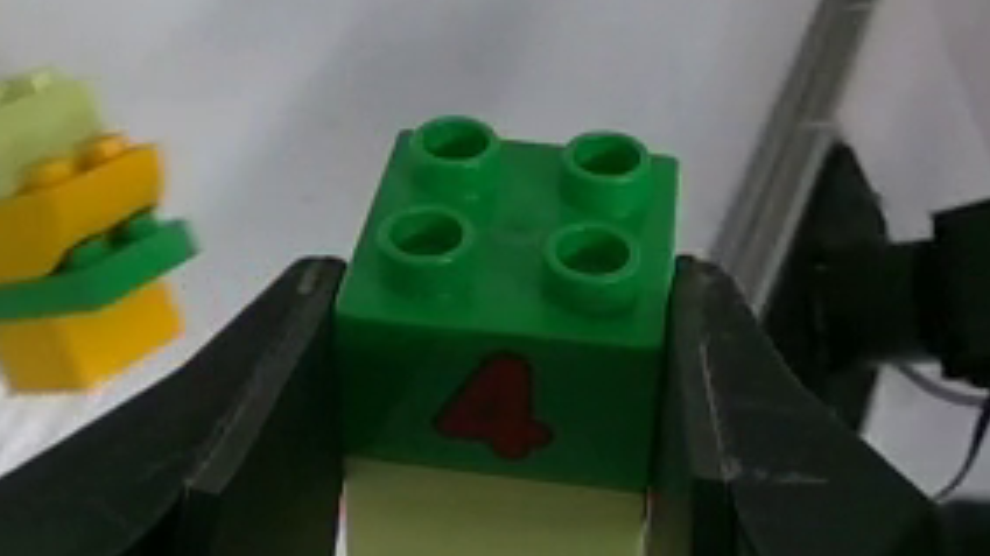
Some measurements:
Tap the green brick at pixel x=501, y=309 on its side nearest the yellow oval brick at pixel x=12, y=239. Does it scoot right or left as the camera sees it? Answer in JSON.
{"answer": "right"}
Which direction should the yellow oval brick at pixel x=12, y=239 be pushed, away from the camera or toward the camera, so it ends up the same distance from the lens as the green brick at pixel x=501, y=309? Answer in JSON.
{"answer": "toward the camera"}
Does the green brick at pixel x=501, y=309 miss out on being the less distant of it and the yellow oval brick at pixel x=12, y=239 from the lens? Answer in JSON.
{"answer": "no"}
